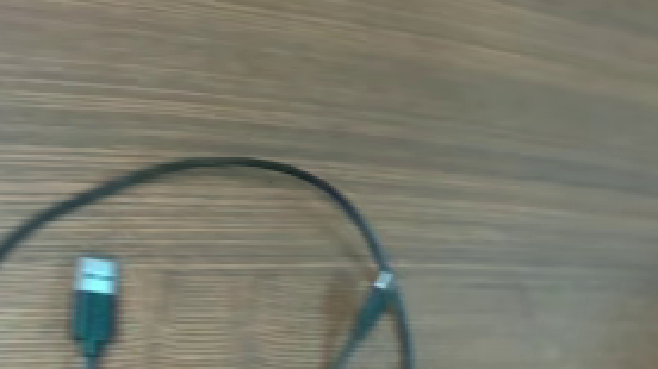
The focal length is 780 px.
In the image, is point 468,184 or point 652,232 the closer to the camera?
point 468,184

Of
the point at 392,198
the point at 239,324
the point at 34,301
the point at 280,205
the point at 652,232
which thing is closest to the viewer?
the point at 34,301

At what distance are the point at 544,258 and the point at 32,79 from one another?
9.22 inches

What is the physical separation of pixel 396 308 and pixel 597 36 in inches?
7.73

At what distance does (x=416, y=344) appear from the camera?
1.064 feet

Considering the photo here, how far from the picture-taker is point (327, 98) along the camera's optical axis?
1.112ft

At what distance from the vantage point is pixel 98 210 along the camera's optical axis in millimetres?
288

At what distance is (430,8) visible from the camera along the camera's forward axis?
37.4 centimetres

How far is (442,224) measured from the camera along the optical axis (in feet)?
1.131

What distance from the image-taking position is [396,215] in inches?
13.28

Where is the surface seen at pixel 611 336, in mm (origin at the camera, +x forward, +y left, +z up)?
(367, -139, -75)

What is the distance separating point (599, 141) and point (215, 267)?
0.214m

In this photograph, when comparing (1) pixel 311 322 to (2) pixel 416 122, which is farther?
(2) pixel 416 122

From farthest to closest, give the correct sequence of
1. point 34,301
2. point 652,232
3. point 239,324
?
point 652,232 → point 239,324 → point 34,301

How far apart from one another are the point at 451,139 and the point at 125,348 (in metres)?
0.173

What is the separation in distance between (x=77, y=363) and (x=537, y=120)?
24.1cm

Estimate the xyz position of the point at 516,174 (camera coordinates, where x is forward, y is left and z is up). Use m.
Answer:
(0.369, -0.090, 0.004)

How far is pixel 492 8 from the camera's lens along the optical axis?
389mm

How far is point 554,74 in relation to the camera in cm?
39.5

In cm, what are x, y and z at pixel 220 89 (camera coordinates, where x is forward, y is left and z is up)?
(32.0, 4.3, 3.8)

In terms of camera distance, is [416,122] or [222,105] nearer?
[222,105]

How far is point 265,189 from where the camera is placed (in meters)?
0.316

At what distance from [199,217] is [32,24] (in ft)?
0.306
